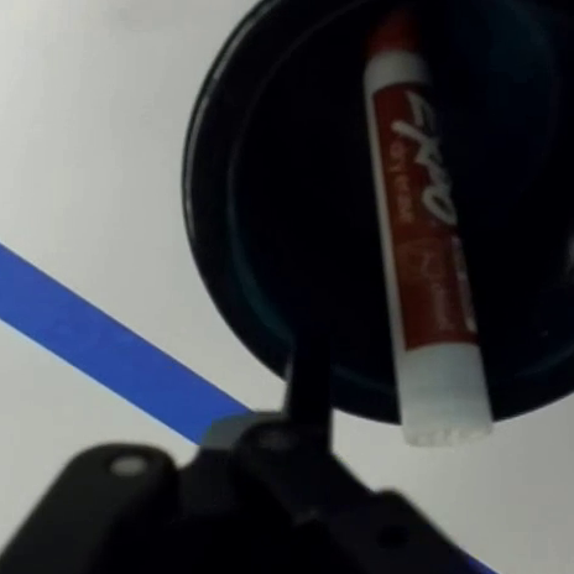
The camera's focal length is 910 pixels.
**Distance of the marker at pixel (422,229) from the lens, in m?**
0.195 m.

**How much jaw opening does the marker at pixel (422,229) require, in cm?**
1.7 cm.

